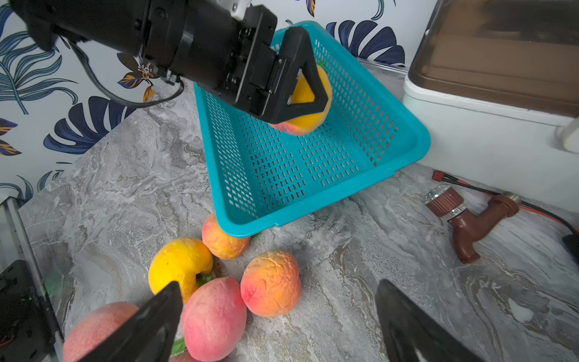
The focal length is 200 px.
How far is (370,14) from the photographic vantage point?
42.3 cm

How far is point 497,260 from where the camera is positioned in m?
0.25

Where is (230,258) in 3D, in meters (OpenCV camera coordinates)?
(-0.072, 0.109, 0.291)

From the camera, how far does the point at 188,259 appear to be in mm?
260

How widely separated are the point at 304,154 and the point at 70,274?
460mm

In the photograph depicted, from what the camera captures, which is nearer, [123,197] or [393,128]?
[393,128]

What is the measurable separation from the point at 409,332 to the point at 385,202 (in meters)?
0.26

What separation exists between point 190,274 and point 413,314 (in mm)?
256

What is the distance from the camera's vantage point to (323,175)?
346mm

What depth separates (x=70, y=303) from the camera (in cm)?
33.1

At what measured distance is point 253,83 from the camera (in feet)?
0.53

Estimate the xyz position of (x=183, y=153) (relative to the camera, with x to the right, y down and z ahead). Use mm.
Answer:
(-211, -49, 443)

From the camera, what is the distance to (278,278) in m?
0.23

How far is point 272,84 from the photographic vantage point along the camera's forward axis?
166 millimetres

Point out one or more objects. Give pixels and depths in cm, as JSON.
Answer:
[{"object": "brown plastic tap", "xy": [469, 219], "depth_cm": 25.1}]

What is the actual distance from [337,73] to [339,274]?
30.3 centimetres

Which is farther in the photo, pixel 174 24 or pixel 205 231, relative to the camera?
pixel 205 231

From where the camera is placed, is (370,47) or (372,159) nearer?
(372,159)
